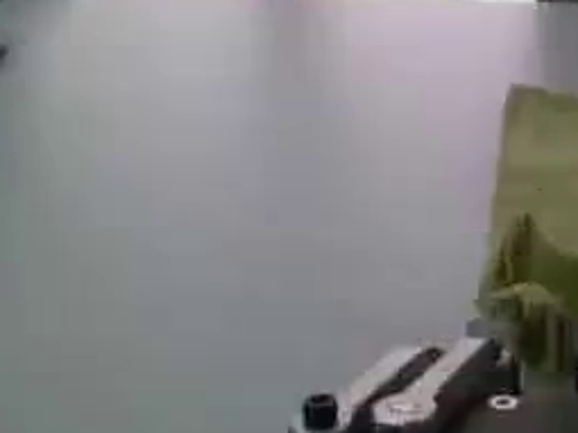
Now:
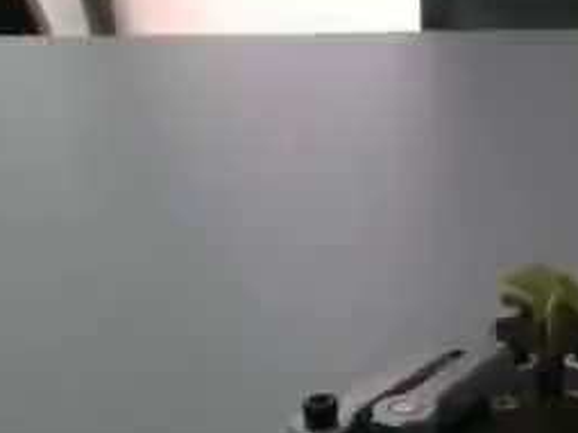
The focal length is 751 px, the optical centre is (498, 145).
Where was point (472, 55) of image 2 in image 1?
[545, 13]
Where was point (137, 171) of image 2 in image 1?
[352, 47]
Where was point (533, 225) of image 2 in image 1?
[554, 83]
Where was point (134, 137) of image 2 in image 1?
[349, 34]
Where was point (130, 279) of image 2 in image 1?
[353, 83]
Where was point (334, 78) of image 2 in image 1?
[459, 17]
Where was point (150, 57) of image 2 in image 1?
[354, 1]
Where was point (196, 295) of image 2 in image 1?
[383, 91]
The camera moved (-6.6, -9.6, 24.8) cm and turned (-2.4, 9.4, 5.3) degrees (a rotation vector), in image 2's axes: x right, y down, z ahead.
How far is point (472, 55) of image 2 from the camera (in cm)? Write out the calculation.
In image 1: (545, 13)
Lens distortion: small
Without the rotation = (545, 13) rotated by (2.4, -9.4, -5.3) degrees = (407, -18)
Parallax in y = -18 − 55 = -73 px
Pixels from centre = -18 − 145 = -163 px
Depth = (focal length × move down − pixels from centre × move ahead) / parallax = (751 × (-9.6) − (-163) × 24.8) / (-73) = (-7209.6 − (-4042.4)) / (-73) = -3167.2 / (-73) = 43.4 cm
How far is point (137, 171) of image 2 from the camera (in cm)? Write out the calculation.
In image 1: (352, 47)
Lens distortion: small
Without the rotation = (352, 47) rotated by (2.4, -9.4, -5.3) degrees = (207, 30)
Parallax in y = 30 − 171 = -141 px
Pixels from centre = 30 − 145 = -115 px
Depth = (focal length × move down − pixels from centre × move ahead) / parallax = (751 × (-9.6) − (-115) × 24.8) / (-141) = (-7209.6 − (-2852)) / (-141) = -4357.6 / (-141) = 30.9 cm
